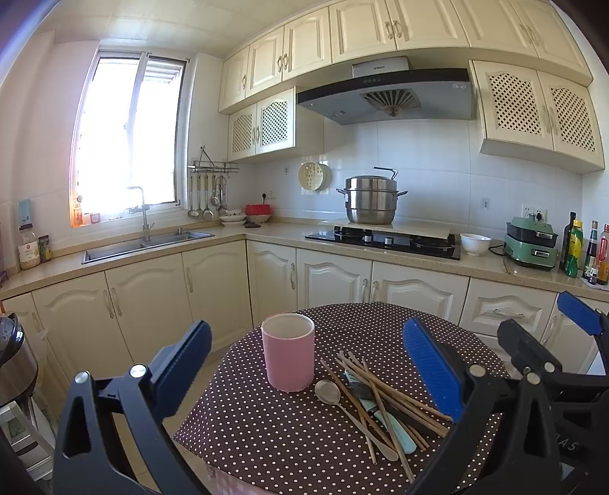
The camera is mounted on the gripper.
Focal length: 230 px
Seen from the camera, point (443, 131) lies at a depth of 109.0 cm.
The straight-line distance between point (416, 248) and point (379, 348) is 66.2 cm.
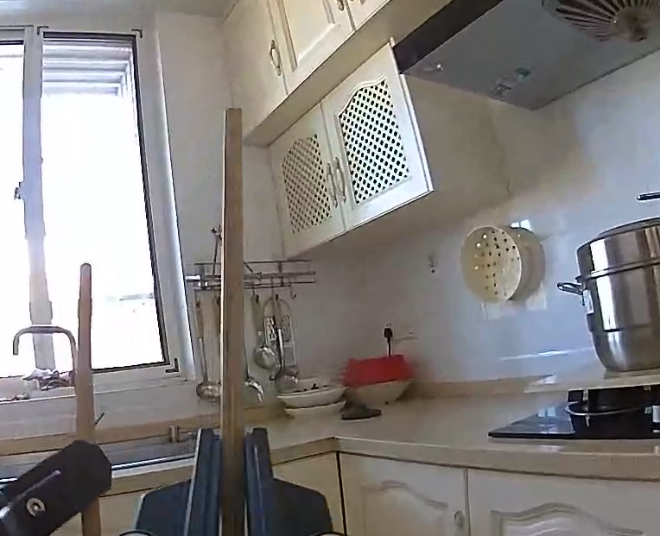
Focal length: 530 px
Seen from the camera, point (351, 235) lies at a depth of 163.1 cm.
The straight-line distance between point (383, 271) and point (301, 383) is 52.2 cm.
